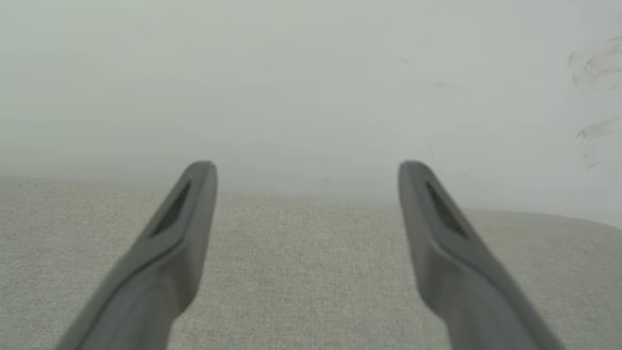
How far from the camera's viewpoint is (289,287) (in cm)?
35.6

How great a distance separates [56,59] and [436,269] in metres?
0.66

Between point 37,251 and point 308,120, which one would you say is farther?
point 308,120

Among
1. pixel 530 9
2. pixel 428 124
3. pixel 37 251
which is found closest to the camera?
pixel 37 251

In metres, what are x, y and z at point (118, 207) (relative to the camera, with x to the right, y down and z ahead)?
(-0.188, 0.031, 0.449)

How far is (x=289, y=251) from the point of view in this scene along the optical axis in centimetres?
39.4

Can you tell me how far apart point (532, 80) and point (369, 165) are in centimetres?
23.4

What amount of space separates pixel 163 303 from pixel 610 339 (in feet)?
1.17

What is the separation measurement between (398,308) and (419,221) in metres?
0.27

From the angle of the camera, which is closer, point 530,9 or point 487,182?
point 530,9

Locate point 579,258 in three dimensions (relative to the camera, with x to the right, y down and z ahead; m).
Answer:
(0.237, 0.073, 0.414)

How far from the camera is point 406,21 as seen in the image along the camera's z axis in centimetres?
55.2

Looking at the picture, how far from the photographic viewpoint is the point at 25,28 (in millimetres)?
585

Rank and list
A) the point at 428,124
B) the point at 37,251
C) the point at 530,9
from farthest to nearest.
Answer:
the point at 428,124 → the point at 530,9 → the point at 37,251

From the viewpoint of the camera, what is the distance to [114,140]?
0.66 m

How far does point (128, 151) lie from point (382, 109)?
1.202 ft

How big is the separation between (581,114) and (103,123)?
0.64 metres

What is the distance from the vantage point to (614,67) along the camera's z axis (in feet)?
1.84

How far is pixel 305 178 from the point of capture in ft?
2.19

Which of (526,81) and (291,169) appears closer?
(526,81)

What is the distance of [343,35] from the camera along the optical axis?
566mm

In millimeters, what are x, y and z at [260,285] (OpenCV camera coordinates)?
(-39, 84, 355)

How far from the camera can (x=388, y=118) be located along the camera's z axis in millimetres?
615
